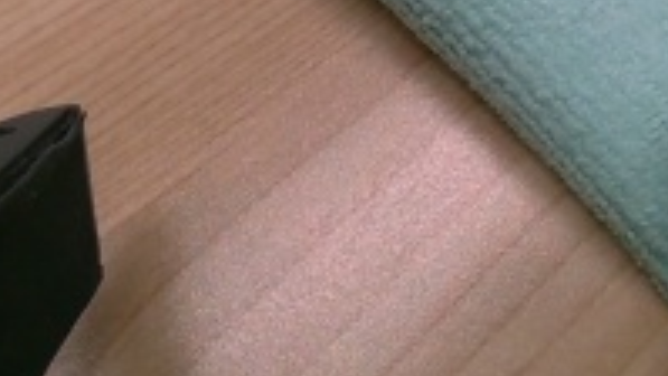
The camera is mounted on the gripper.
By my estimate, the surface at x=380, y=260 is 106 mm from the camera.
For the surface at x=619, y=223 versus the surface at x=451, y=85, closer to the camera is the surface at x=619, y=223.
A straight line from the surface at x=619, y=223 to the surface at x=411, y=193 would be 30 mm long.
Seen from the camera, the surface at x=662, y=327 lies at a depth of 99 mm.
The distance separating the surface at x=441, y=374 and the surface at x=451, y=85 is roughly 45 mm.
